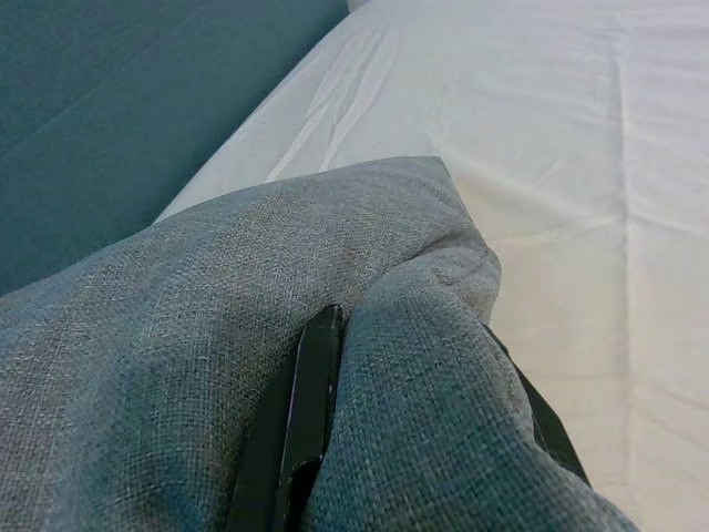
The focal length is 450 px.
Between pixel (357, 436) and pixel (685, 31), the more distant from the lens is pixel (685, 31).
From the lens, pixel (215, 371) is about 7.8 cm away.
Of pixel (189, 501) and pixel (362, 109), the one with the larger depth is pixel (362, 109).
The depth of pixel (208, 27) is 45.5 cm.
The depth at pixel (339, 142) is 43.5 cm.
